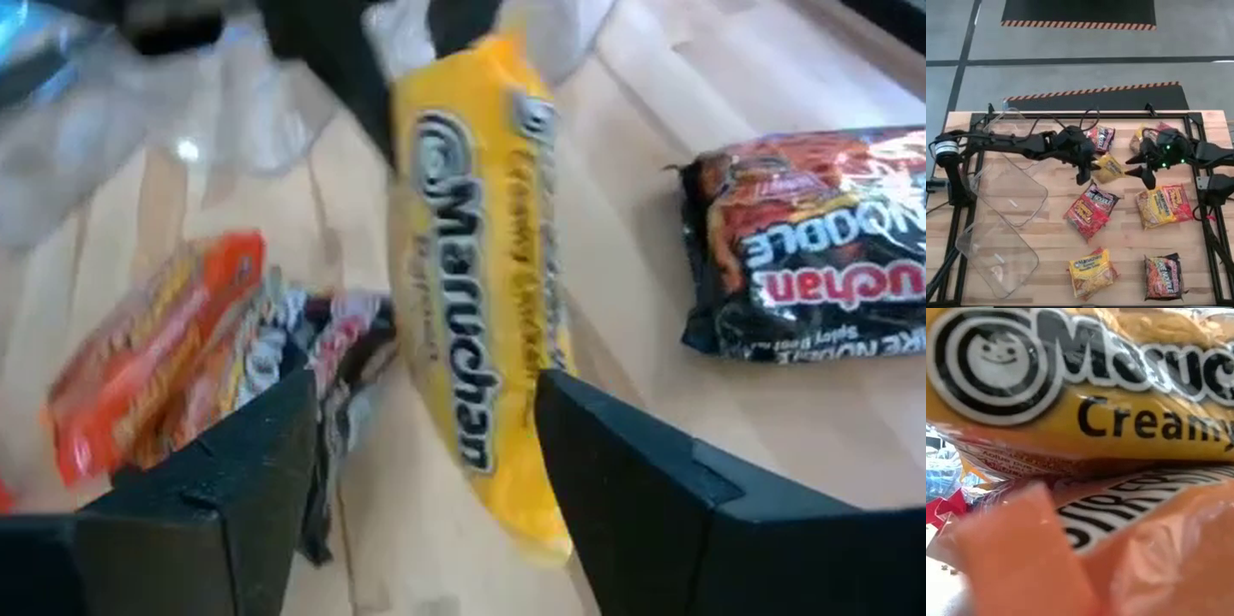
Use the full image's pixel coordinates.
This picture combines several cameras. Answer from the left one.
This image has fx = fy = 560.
Only counting the approach direction, the dark packet at (818, 241) is forward of the fingertip plane by 119 mm.
The three-part move needed to put the fingertips on the yellow packet at (476, 292) is 13 mm to the right, 9 mm up and 42 mm forward.
The side offset from the fingertips to the dark packet at (818, 241) works out to 160 mm to the right.
